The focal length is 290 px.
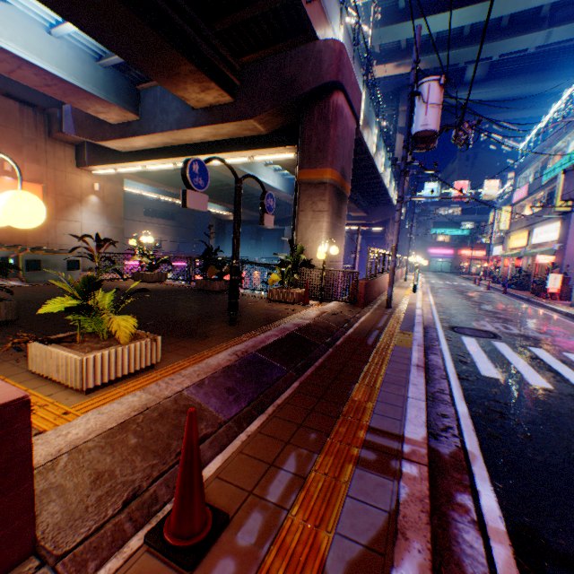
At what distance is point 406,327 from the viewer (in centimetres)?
814

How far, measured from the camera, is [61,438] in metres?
2.36

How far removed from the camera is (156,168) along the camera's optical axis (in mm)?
16547

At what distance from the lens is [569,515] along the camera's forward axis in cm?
248

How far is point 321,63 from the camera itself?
1000 cm

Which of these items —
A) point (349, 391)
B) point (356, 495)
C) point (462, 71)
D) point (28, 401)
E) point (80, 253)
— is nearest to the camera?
point (28, 401)

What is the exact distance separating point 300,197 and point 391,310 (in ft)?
18.4

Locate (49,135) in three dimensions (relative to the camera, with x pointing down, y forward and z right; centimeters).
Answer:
(-891, 1692, -1399)

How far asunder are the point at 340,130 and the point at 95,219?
17677 millimetres

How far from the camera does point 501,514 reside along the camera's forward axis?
96.2 inches

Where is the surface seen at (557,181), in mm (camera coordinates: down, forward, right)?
(-6885, 18750, 17666)

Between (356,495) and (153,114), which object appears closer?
(356,495)

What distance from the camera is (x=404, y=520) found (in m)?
2.09

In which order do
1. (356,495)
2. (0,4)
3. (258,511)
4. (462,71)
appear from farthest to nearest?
(462,71) > (0,4) > (356,495) > (258,511)

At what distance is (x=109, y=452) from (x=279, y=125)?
12.8 metres

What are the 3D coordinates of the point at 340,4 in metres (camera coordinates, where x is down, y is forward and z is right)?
(-11.43, 11.62, 2.16)

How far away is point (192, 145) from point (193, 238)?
5109 centimetres

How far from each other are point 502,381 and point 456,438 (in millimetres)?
2668

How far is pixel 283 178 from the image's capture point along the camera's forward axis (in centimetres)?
2777

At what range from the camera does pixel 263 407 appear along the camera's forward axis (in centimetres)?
347

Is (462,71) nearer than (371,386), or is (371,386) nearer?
(371,386)

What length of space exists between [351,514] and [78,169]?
23.4m
